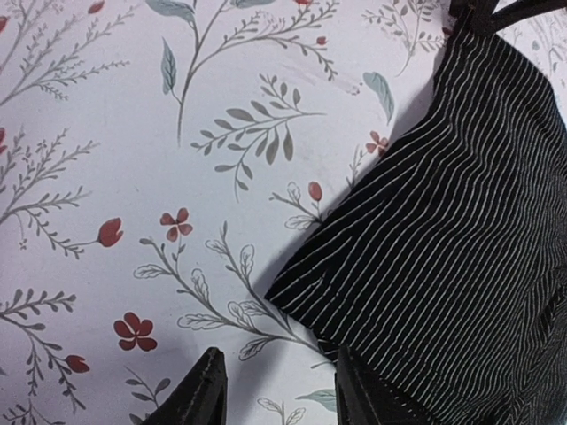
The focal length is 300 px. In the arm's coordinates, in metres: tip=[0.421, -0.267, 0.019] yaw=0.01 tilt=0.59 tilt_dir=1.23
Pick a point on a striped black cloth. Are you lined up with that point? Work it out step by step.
Striped black cloth: at (434, 272)
Going straight down, the gripper lands at: (272, 344)
Offset right in the image ~ 0.076 m
Offset up in the image ~ 0.025 m
Image right, in the arm's axes = (cos(yaw), sin(yaw)) = (cos(0.01), sin(0.01)) = (1.000, 0.010)
Image up, in the arm's axes = (-sin(yaw), cos(yaw)) = (-0.010, 1.000)
Move = offset right * image right + offset up * image up = 0.076 * (1.000, 0.010) + 0.025 * (-0.010, 1.000) = (0.076, 0.026) m
Target = tip + move = (0.421, -0.267) + (0.076, 0.026) = (0.497, -0.241) m
Distance to move = sqrt(0.076**2 + 0.026**2) = 0.080 m
Lined up (within 0.02 m)? 0.080 >= 0.02, so no
